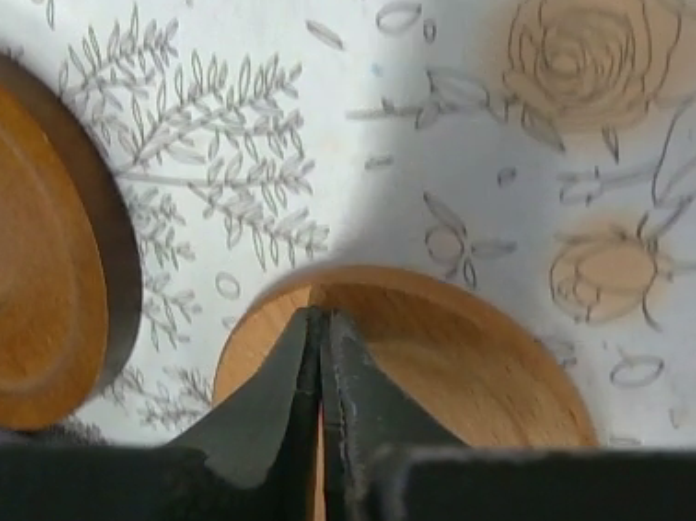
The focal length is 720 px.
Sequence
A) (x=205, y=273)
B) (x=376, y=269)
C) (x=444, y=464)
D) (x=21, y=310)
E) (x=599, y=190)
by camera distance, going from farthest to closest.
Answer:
(x=21, y=310) > (x=205, y=273) > (x=376, y=269) > (x=599, y=190) > (x=444, y=464)

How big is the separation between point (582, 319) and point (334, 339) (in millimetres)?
48

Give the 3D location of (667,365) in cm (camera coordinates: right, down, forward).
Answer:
(5.8, 1.9, 13.2)

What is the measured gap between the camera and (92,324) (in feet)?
0.58

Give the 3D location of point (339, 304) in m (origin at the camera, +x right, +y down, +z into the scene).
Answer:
(-0.002, 0.009, 0.151)

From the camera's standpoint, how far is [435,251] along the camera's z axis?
0.471 ft

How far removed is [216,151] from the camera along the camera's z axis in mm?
157

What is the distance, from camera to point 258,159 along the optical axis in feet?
0.50

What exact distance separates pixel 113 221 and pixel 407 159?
0.07 meters

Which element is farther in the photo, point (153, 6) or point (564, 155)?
point (153, 6)

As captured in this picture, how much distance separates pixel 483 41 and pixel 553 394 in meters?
0.07

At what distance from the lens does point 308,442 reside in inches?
3.12

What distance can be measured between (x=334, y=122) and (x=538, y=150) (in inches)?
1.57

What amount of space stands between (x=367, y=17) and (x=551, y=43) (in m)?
0.03

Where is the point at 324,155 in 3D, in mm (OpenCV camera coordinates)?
(-5, -21, 146)

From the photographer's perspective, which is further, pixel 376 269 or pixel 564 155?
pixel 376 269

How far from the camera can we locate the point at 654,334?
0.13 m

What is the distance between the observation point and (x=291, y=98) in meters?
0.14

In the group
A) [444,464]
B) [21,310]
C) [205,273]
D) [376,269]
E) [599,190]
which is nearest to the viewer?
[444,464]

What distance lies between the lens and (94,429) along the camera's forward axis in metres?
0.21

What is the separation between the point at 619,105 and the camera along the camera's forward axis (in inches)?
4.71

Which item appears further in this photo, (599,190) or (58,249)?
(58,249)
